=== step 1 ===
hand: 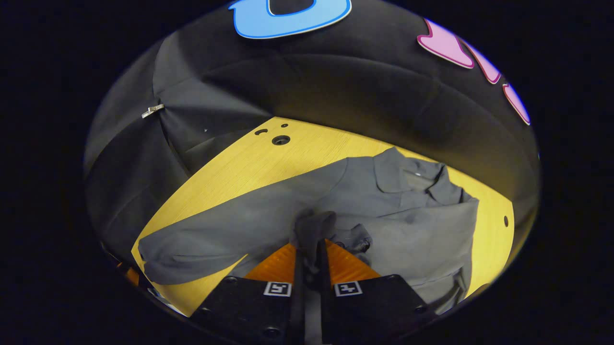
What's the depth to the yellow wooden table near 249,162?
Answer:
14.3 inches
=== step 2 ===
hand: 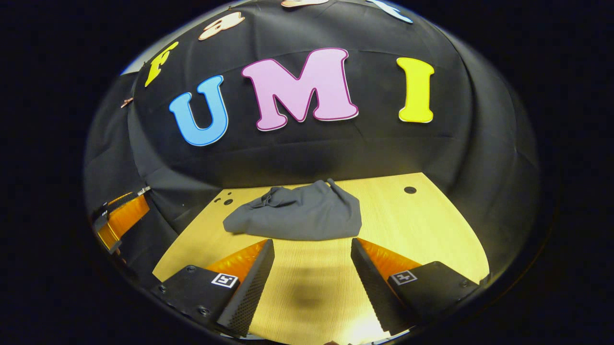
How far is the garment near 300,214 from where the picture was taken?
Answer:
20.3 inches
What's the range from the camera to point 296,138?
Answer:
21.6 inches
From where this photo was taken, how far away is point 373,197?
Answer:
21.3 inches
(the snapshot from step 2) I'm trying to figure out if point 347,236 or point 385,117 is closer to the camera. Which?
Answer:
Point 347,236
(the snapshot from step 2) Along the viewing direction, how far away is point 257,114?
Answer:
19.0 inches
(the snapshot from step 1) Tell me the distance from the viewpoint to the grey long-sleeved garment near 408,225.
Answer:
8.2 inches
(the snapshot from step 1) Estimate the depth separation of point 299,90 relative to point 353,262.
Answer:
10.3 inches
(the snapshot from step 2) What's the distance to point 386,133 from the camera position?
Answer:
19.5 inches
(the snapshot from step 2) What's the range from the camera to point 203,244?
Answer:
16.7 inches
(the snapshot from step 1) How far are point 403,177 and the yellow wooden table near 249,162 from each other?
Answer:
14.4 inches
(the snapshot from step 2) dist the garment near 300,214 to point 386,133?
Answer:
18.1 inches
